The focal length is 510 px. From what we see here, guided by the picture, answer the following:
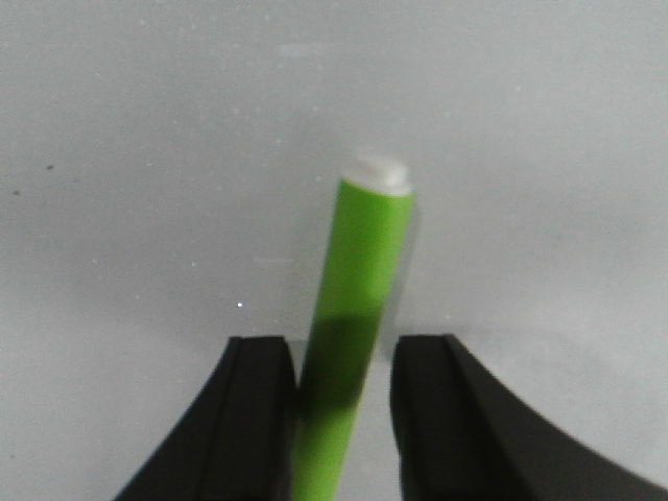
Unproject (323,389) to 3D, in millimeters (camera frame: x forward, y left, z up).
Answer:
(121, 2, -36)

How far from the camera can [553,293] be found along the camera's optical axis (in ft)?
0.403

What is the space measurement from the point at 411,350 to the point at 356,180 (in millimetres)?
38

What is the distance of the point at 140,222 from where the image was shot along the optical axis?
124mm

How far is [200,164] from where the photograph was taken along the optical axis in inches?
4.68

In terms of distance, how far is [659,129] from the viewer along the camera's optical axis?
0.111 meters

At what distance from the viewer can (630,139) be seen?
0.112 meters

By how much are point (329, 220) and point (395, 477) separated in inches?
2.90

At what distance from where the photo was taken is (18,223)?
0.126 m

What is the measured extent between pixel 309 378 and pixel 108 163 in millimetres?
69

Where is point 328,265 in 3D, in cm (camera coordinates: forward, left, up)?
(11.5, 0.1, -0.6)

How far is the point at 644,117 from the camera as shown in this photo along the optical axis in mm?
110

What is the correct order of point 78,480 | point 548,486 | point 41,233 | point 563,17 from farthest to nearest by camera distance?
point 78,480, point 41,233, point 563,17, point 548,486

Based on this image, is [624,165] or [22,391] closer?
[624,165]

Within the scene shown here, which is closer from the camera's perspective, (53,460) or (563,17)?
(563,17)

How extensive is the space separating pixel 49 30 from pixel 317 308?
0.278ft

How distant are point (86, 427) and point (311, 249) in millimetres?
81

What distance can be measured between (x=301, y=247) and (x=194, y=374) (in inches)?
1.78

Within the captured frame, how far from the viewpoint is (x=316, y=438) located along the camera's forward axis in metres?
0.125

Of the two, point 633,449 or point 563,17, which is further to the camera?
point 633,449

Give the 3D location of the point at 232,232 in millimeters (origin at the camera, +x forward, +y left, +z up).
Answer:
(123, 24, 2)

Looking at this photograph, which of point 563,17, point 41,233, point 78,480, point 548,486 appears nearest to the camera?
point 548,486

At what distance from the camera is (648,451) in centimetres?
13.3
